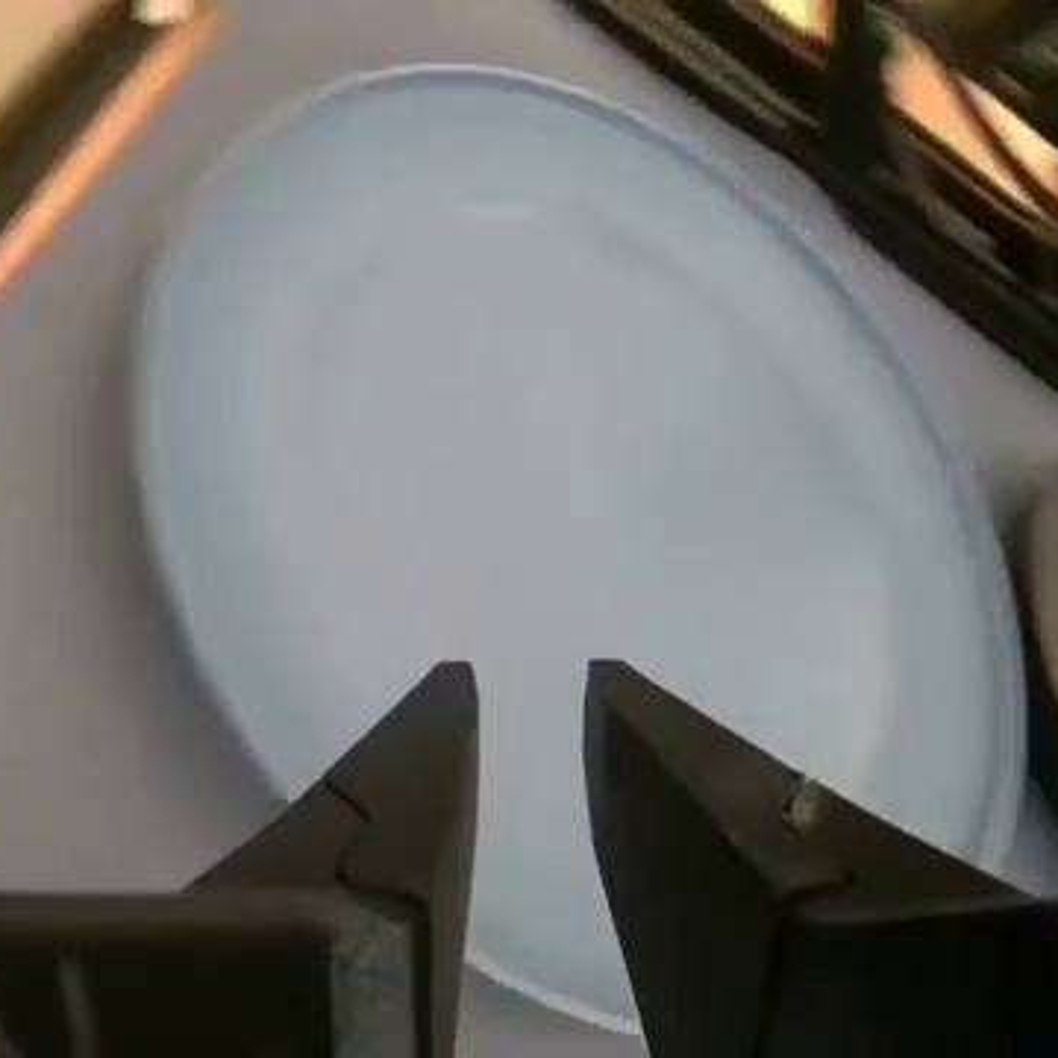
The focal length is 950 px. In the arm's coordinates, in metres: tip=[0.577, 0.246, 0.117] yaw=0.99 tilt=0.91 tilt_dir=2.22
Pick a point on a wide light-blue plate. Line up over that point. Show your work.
Wide light-blue plate: pixel (542, 442)
Where the gripper would land: (303, 829)
Gap right in the image ≈ 0.055 m
Gap up in the image ≈ 0.099 m
Image right, in the arm's axes = (cos(yaw), sin(yaw)) = (cos(0.99), sin(0.99)) = (0.549, 0.836)
Image up, in the arm's axes = (-sin(yaw), cos(yaw)) = (-0.836, 0.549)
Move = gap right × image right + gap up × image up = 0.055 × (0.549, 0.836) + 0.099 × (-0.836, 0.549) = (-0.053, 0.100) m
New position = tip + move = (0.577, 0.246) + (-0.053, 0.100) = (0.524, 0.346) m
Length of the move = √((-0.053)² + 0.100²) = 0.113 m
Lined up already (within 0.02 m)? 0.113 ≥ 0.02, so no
